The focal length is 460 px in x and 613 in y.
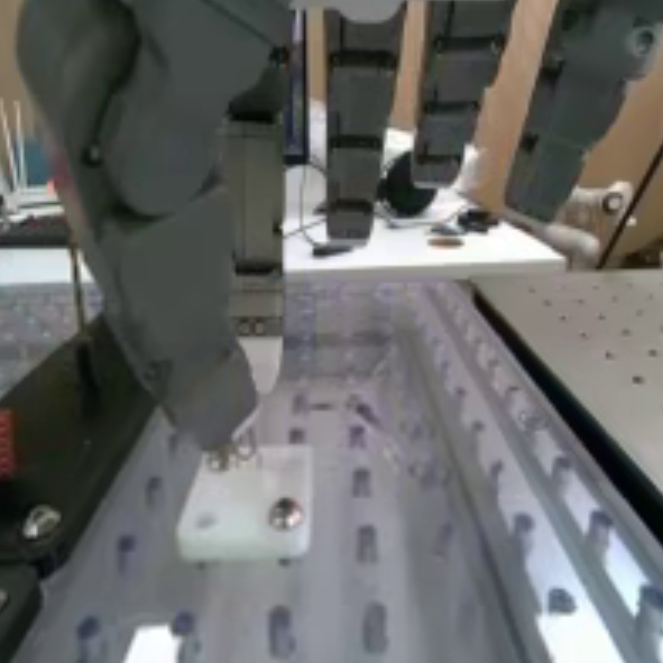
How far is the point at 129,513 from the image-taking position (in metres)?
0.16

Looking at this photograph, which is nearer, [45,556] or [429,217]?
[45,556]

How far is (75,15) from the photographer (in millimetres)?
63

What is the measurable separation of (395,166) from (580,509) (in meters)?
0.83

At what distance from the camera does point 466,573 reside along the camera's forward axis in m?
0.13

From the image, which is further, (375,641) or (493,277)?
(493,277)

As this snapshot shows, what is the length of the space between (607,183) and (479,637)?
2973mm

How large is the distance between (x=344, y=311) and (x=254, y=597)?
198 mm

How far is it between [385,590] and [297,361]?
0.444 ft

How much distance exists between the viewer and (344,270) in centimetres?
64.9

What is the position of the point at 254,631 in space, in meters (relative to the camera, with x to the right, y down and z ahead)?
(-0.020, 0.059, 0.120)

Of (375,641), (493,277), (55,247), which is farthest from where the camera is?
(55,247)

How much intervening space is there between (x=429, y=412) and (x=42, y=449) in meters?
0.16

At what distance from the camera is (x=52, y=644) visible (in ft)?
0.39

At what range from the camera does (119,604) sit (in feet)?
0.42

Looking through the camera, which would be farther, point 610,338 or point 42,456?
point 610,338

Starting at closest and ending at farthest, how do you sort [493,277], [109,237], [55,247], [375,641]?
[109,237] < [375,641] < [493,277] < [55,247]

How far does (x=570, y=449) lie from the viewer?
0.17 m

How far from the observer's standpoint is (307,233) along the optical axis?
2.713 ft

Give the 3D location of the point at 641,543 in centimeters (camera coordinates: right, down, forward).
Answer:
(9.3, 4.8, 13.5)

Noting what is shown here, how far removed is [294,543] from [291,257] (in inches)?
22.99

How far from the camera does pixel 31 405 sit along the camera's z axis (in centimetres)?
20.2

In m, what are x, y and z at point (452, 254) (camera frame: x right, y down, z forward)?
(0.183, -0.088, 0.691)
